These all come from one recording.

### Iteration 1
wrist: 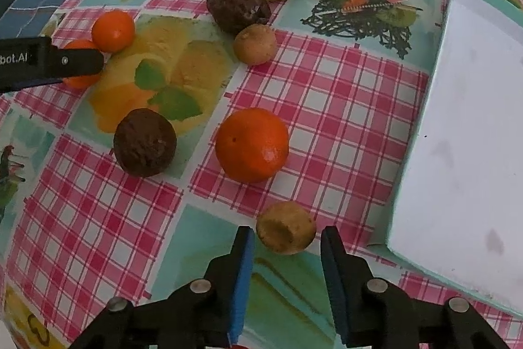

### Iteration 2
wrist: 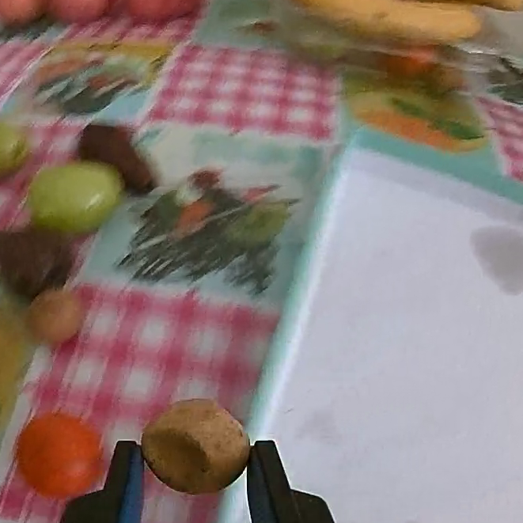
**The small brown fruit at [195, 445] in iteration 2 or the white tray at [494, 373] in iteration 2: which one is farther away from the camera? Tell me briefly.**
Probably the white tray.

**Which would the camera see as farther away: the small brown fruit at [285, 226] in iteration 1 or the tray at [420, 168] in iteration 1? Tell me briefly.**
the tray

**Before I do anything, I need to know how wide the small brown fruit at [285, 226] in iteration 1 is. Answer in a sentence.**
It measures about 2.5 cm.

